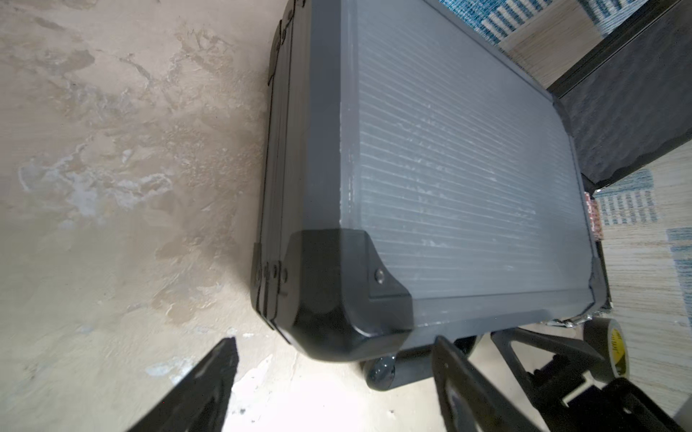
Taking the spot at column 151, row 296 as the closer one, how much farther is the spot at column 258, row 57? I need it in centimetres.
It's 5.9 cm deeper.
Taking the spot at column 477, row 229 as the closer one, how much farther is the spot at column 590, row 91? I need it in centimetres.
It's 17.0 cm deeper.
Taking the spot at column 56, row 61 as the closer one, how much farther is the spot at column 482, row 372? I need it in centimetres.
It's 13.8 cm deeper.
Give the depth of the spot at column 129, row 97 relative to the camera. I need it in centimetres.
15.4 cm, roughly.
